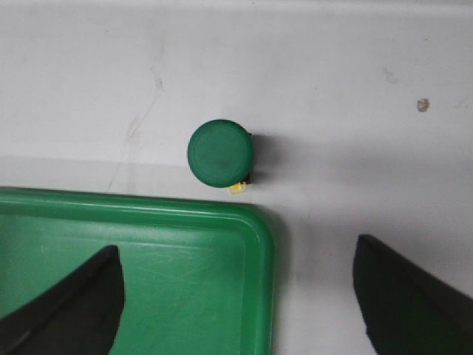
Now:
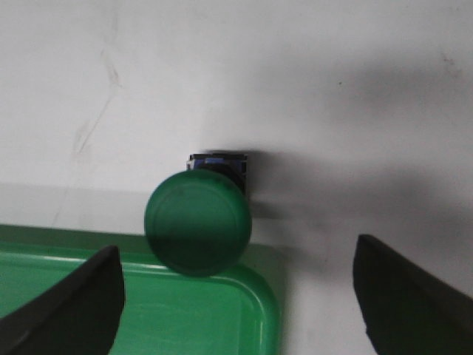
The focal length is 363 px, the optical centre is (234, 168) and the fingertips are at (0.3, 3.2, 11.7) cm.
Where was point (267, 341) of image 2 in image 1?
[265, 265]
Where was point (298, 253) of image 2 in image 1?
[289, 210]
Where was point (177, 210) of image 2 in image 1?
[209, 142]
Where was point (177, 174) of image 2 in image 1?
[209, 122]
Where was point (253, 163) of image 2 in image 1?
[257, 142]
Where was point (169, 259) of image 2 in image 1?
[202, 172]
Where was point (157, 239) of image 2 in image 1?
[195, 161]
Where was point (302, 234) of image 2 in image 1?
[292, 195]
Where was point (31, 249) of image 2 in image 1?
[92, 199]
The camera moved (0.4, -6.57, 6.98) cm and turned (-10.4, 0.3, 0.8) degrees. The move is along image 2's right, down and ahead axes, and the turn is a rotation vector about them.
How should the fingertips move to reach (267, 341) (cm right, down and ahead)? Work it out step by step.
In image 1: (265, 265)
Lens distortion: small
Without the rotation = (265, 265) rotated by (10.4, -0.3, -0.8) degrees = (263, 197)
Disparity in y = 197 − 341 = -144 px
Pixels from centre = 197 − 168 = 29 px
Depth = (focal length × move down − pixels from centre × move ahead) ÷ disparity = (363 × (-6.57) − 29 × 6.98) ÷ (-144) = (-2384.91 − 202.42) ÷ (-144) = -2587.33 ÷ (-144) = 18.0 cm
Right of the camera = (x − centre x) × depth ÷ focal length = (267 − 234) × 18.0 ÷ 363 = 1.6 cm
Down from the camera = (y − centre y) × depth ÷ focal length = (341 − 168) × 18.0 ÷ 363 = 8.6 cm
Offset = (right, down, depth) − fingertips = (1.6, 8.6, 18.0) − (0.3, 3.2, 11.7) = (1.3, 5.4, 6.3) cm
Would the fingertips close on that exact spot? no
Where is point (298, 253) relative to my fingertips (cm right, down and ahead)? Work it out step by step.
In image 1: (289, 210)
Lens distortion: small
Without the rotation = (289, 210) rotated by (10.4, -0.3, -0.8) degrees = (287, 143)
Disparity in y = 143 − 253 = -110 px
Pixels from centre = 143 − 168 = -25 px
Depth = (focal length × move down − pixels from centre × move ahead) ÷ disparity = (363 × (-6.57) − (-25) × 6.98) ÷ (-110) = (-2384.91 − (-174.5)) ÷ (-110) = -2210.41 ÷ (-110) = 20.1 cm
Right of the camera = (x − centre x) × depth ÷ focal length = (298 − 234) × 20.1 ÷ 363 = 3.5 cm
Down from the camera = (y − centre y) × depth ÷ focal length = (253 − 168) × 20.1 ÷ 363 = 4.7 cm
Offset = (right, down, depth) − fingertips = (3.5, 4.7, 20.1) − (0.3, 3.2, 11.7) = (3.2, 1.5, 8.4) cm
Would the fingertips close on that exact spot? no
